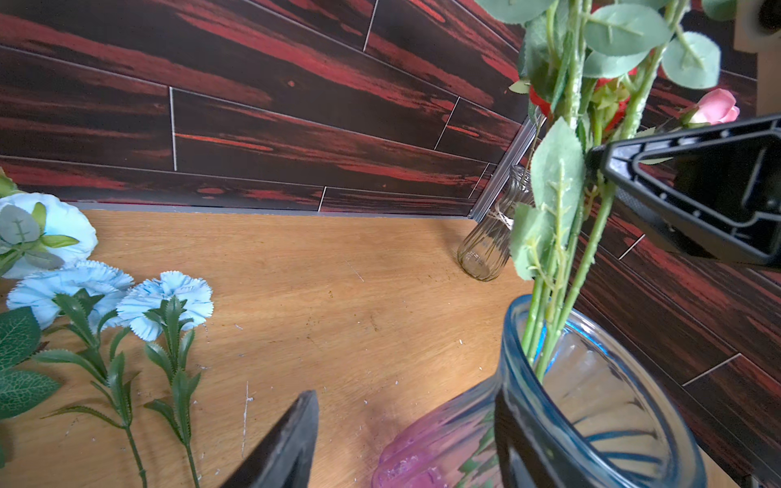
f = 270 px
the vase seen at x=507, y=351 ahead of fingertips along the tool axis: 35 mm.
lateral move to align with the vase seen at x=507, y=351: 52 mm to the right.
